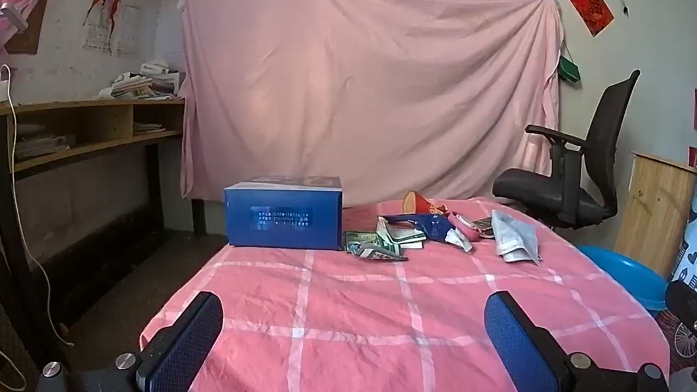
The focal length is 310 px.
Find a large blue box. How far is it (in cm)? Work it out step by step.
Pixel: (269, 212)
Edge pixels: (225, 213), (341, 213)
Size in pixels = 341 − 225 = 116 px
Real size ≈ 14.1 cm
Depth = focal length × real size ÷ size in pixels = 310 × 14.1 ÷ 116 = 37.7 cm
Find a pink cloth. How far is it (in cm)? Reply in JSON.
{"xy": [337, 355], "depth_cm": 21.6}
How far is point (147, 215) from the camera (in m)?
1.37
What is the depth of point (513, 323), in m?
0.08
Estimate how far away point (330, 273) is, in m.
0.32
